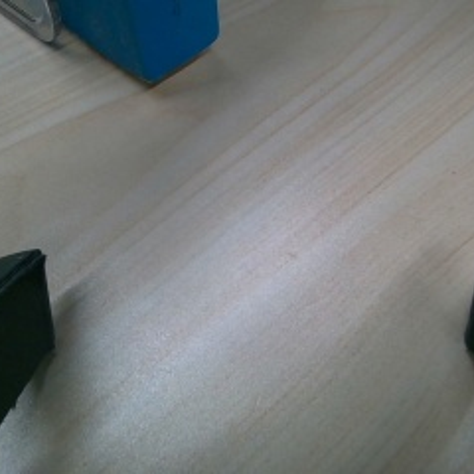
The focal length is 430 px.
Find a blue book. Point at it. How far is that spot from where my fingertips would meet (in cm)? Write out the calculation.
Where the fingertips would meet: at (252, 265), depth ≈ 11.4 cm
Blue book: at (141, 30), depth ≈ 11.6 cm
Forward = object depth − fingertip depth = 11.6 − 11.4 = 0.2 cm
Right of the fingertips ≈ -3.0 cm
Down from the fingertips ≈ -6.3 cm
Distance = √(forward² + right² + down²) = √(0.2² + (-3.0)² + (-6.3)²) = 7.0 cm
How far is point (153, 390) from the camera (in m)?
0.094
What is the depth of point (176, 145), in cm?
12.3
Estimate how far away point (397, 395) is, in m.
0.093
